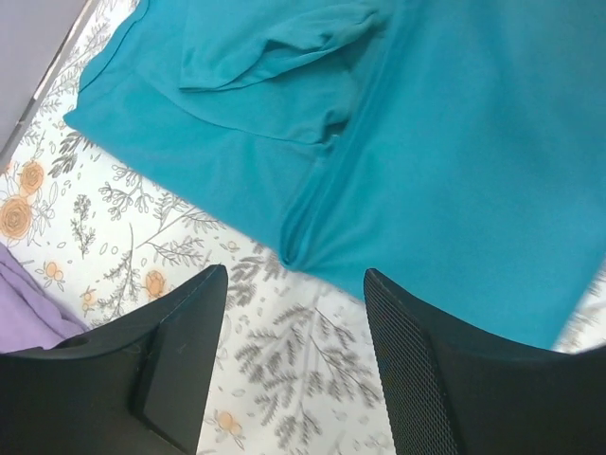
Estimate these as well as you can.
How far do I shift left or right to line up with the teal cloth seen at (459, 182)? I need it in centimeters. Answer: 10.7 to the right
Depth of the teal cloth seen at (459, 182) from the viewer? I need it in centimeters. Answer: 24.0
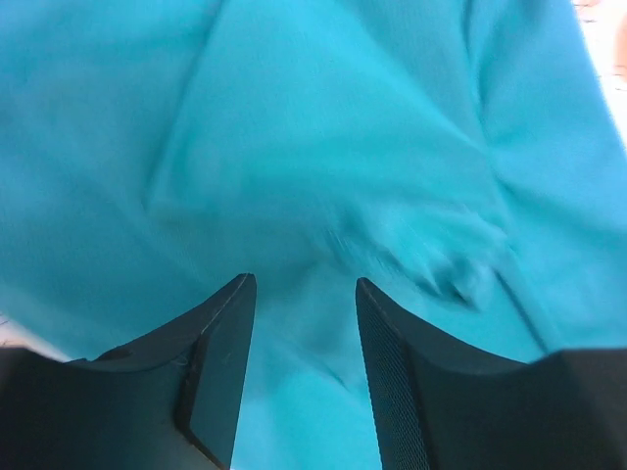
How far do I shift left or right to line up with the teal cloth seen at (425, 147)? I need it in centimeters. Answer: 5.0 to the right
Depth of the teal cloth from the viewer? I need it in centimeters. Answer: 15.7
